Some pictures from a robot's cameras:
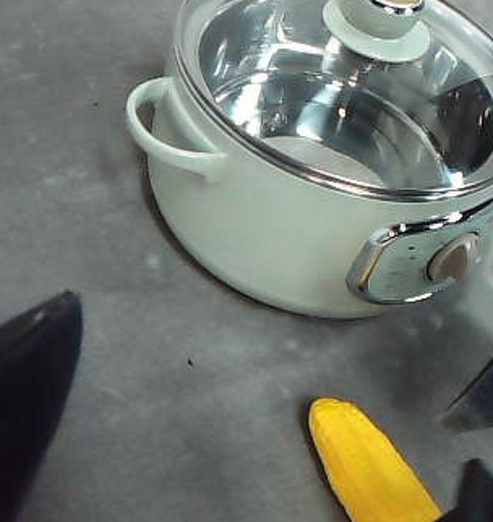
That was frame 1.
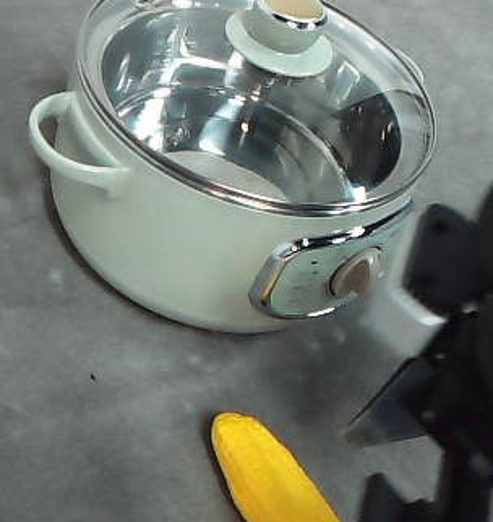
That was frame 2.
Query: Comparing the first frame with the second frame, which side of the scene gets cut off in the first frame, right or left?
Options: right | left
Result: right
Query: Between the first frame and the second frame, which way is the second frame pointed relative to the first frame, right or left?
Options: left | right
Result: right
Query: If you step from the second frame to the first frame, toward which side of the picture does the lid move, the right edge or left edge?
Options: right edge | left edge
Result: right edge
